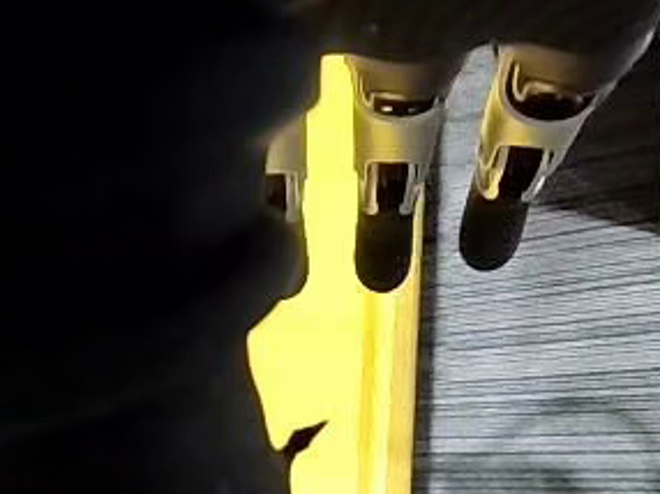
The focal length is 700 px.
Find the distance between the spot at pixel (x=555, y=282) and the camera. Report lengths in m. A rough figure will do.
It's 0.54 meters away.
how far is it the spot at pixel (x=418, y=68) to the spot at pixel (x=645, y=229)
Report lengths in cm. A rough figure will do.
Best guess: 45 centimeters.
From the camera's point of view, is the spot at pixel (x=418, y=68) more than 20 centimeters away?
no
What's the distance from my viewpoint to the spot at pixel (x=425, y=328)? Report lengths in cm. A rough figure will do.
That's 58 centimeters.
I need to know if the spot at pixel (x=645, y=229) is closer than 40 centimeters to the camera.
no
